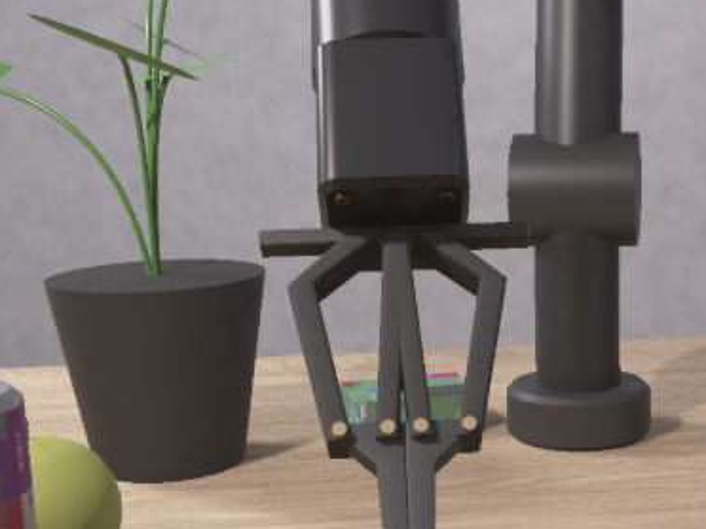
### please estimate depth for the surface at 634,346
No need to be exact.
1106 mm.

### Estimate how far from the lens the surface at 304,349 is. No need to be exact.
413 mm.

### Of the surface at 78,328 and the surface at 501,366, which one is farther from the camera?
The surface at 501,366.

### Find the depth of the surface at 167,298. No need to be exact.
753 mm.

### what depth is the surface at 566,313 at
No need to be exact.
810 mm.

